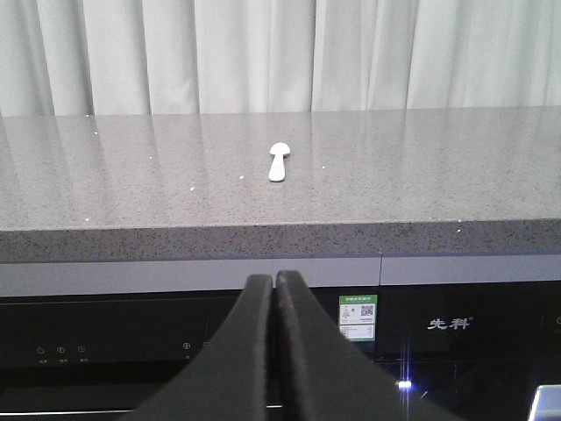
pixel [542, 111] distance to camera ... 99.5 centimetres
depth to pixel [394, 39] ... 101.5 centimetres
pixel [27, 401] range from camera ... 54.7 centimetres
range to pixel [487, 303] ... 52.3 centimetres
